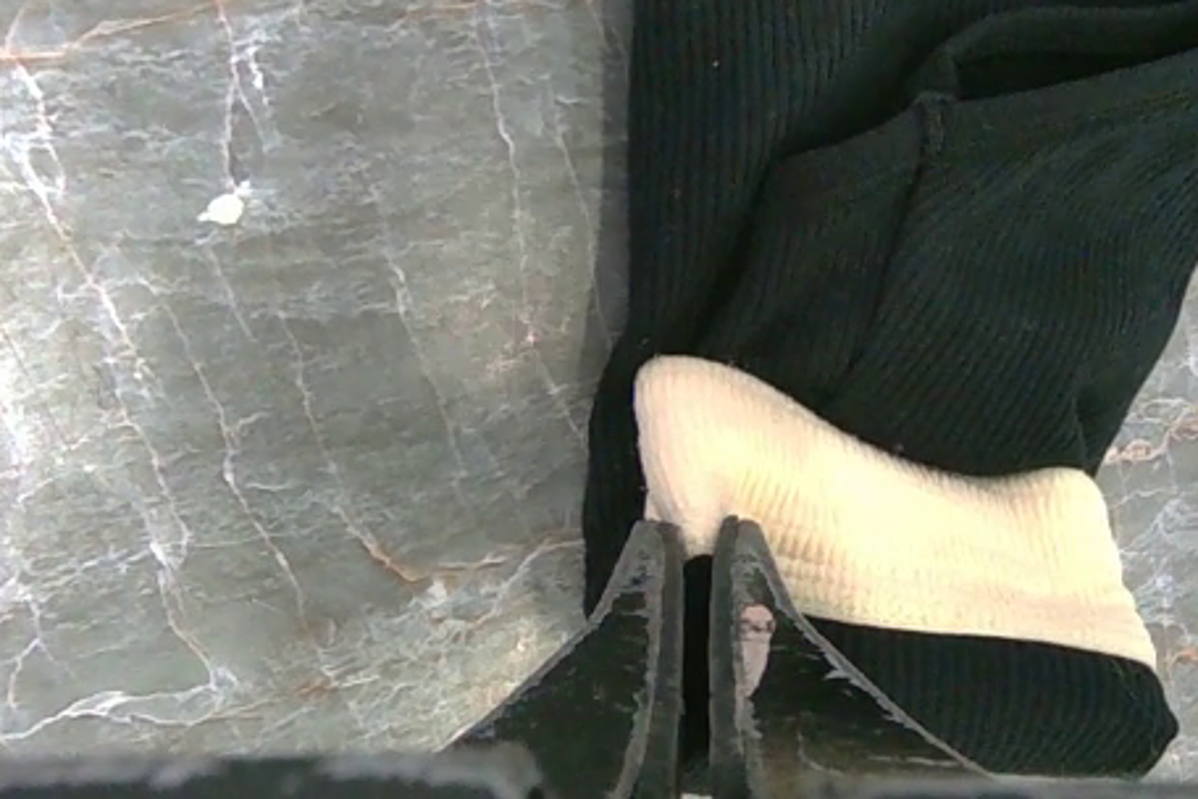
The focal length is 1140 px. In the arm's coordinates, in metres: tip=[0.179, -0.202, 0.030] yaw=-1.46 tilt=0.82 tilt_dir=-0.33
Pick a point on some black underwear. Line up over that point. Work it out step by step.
Black underwear: pixel (952, 169)
Spot straight below the gripper: (639, 512)
Offset right in the picture ≈ 0.035 m
Offset up in the picture ≈ 0.048 m
Picture right, in the arm's axes = (cos(yaw), sin(yaw)) = (cos(-1.46), sin(-1.46)) = (0.111, -0.994)
Picture up, in the arm's axes = (-sin(yaw), cos(yaw)) = (0.994, 0.111)
Move = offset right × picture right + offset up × picture up = 0.035 × (0.111, -0.994) + 0.048 × (0.994, 0.111) = (0.052, -0.029) m
Goal = tip + move = (0.179, -0.202) + (0.052, -0.029) = (0.231, -0.231) m
Length of the move = √(0.052² + (-0.029)²) = 0.060 m
Already lined up (within 0.02 m)? 0.060 ≥ 0.02, so no
